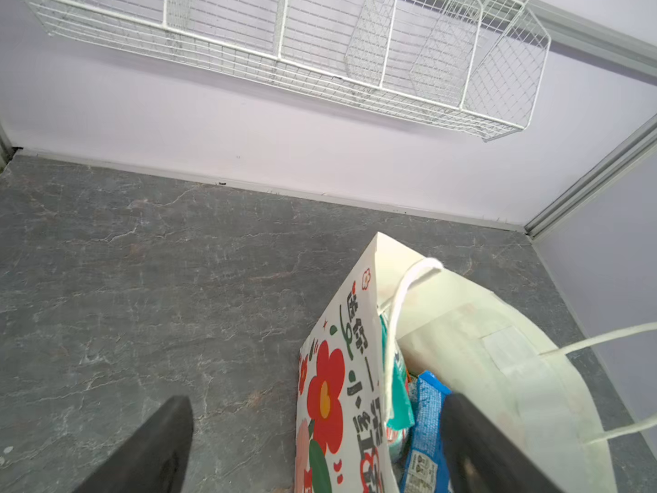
Find the distance between the surface at 67,308 and the camera. Measure in millimetres.
391 mm.
How far is the surface at 337,472 located from the surface at 67,308? Measure in millimetres.
390 mm.
Tell me which of the surface at 638,144 and the surface at 396,384 sits nearer to the lens.
The surface at 396,384.
What distance is the surface at 575,430 from the camera at? Measure in millimetres.
245 mm.
Which is further off, the surface at 337,472 or the surface at 112,184?
The surface at 112,184.
how about the surface at 21,463, is it farther than 700 mm from the camera
True or false?
False.
